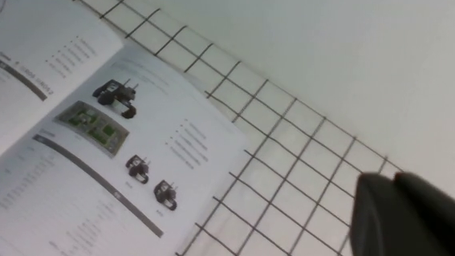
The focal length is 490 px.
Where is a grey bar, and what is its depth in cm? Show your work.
Pixel: (38, 138)
Edges: (39, 135), (163, 232)
Span in the image = sqrt((163 - 39)^2 + (232 - 135)^2) = 157 px
Physical span: about 17.0 cm
Depth = focal length * physical span / span in the image = 490 * 17.0 / 157 = 53.1 cm
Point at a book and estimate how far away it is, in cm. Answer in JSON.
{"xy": [84, 152], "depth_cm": 52.9}
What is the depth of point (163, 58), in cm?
66.3
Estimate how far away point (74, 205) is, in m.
0.493
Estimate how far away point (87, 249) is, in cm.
47.8
